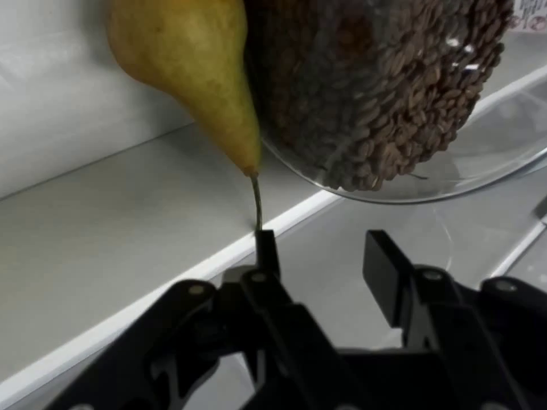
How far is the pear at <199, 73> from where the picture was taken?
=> 189 mm
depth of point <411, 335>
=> 124 mm
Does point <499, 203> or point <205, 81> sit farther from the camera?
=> point <499, 203>
